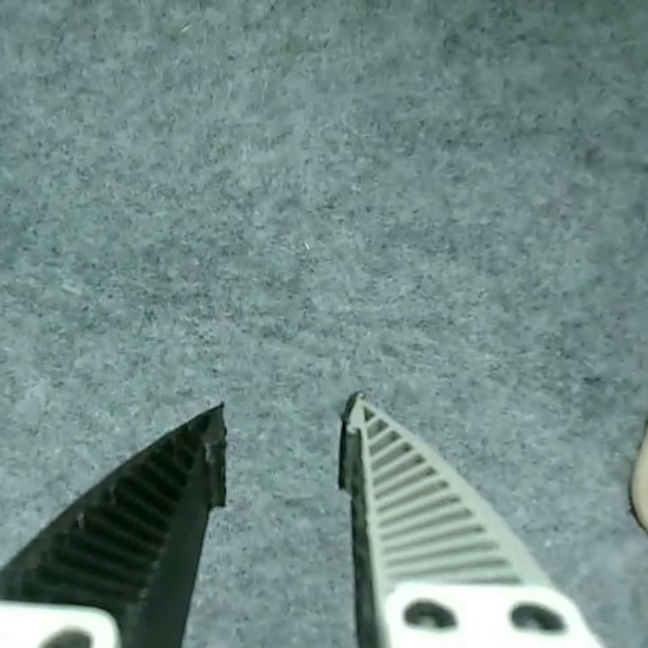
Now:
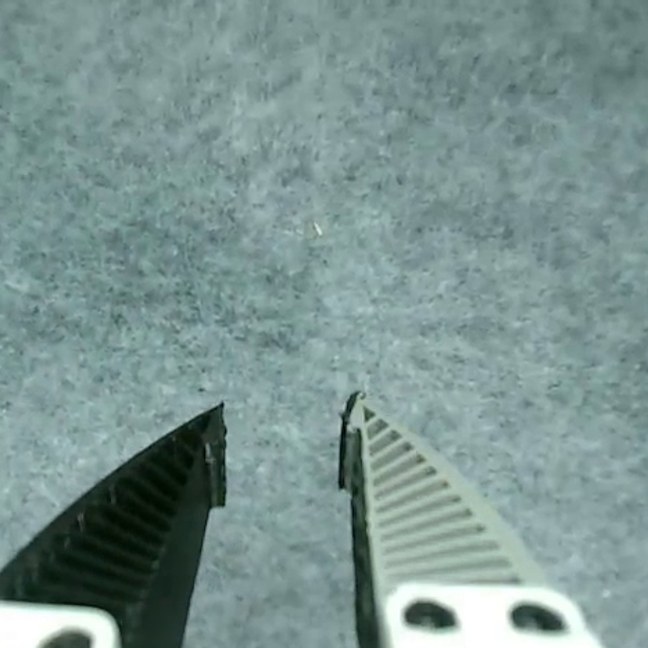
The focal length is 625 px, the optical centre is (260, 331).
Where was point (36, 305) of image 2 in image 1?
[86, 305]
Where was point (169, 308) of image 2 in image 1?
[191, 307]
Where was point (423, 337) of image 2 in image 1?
[390, 329]
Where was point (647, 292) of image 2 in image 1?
[561, 293]
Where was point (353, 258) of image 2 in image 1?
[334, 268]
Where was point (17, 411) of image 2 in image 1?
[66, 389]
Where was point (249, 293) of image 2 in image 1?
[253, 295]
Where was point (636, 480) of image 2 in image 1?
[564, 446]
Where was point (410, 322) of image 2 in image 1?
[379, 317]
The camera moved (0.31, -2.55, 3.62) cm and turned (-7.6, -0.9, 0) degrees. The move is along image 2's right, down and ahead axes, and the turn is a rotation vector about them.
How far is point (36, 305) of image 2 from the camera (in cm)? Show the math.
In image 1: (86, 305)
Lens distortion: small
With the camera's turn undone = (86, 305) rotated by (7.6, 0.9, 0) degrees = (94, 221)
Parallax in y = 221 − 305 = -84 px
Pixels from centre = 221 − 331 = -110 px
Depth = (focal length × move down − pixels from centre × move ahead) ÷ parallax = (625 × (-2.55) − (-110) × 3.62) ÷ (-84) = (-1593.75 − (-398.2)) ÷ (-84) = -1195.55 ÷ (-84) = 14.2 cm
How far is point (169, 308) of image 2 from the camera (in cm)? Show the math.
In image 1: (191, 307)
Lens distortion: small
With the camera's turn undone = (191, 307) rotated by (7.6, 0.9, 0) degrees = (200, 223)
Parallax in y = 223 − 308 = -85 px
Pixels from centre = 223 − 331 = -108 px
Depth = (focal length × move down − pixels from centre × move ahead) ÷ parallax = (625 × (-2.55) − (-108) × 3.62) ÷ (-85) = (-1593.75 − (-390.96)) ÷ (-85) = -1202.79 ÷ (-85) = 14.2 cm
